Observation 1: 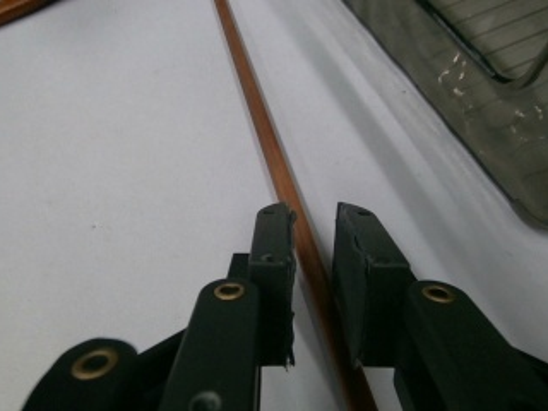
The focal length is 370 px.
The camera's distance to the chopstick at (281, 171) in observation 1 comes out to 5 inches.
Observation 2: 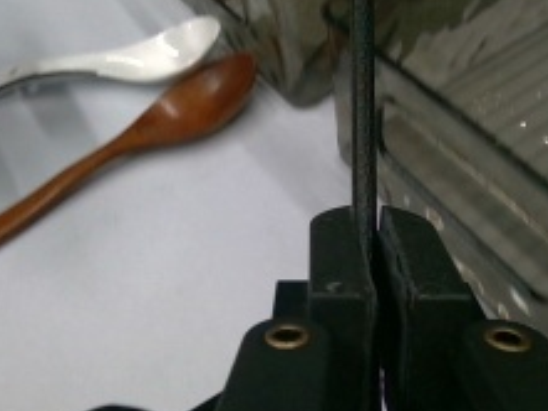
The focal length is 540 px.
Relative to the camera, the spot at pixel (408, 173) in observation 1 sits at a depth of 5 inches.
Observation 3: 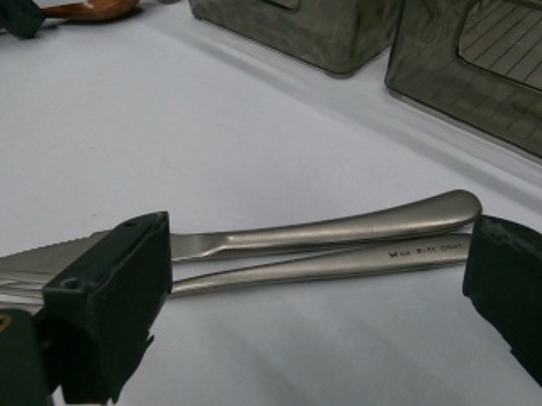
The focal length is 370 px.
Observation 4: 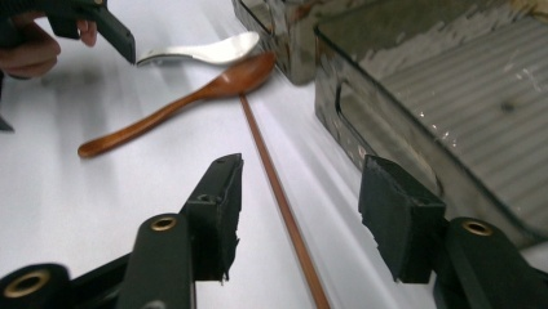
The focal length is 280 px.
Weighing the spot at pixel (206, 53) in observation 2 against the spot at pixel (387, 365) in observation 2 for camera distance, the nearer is the spot at pixel (387, 365) in observation 2.
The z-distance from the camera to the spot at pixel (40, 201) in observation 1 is 5 inches.
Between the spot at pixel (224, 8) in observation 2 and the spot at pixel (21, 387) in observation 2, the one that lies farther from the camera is the spot at pixel (224, 8) in observation 2.
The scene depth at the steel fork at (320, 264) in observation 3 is 5 inches.
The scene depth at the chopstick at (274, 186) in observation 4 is 8 inches.
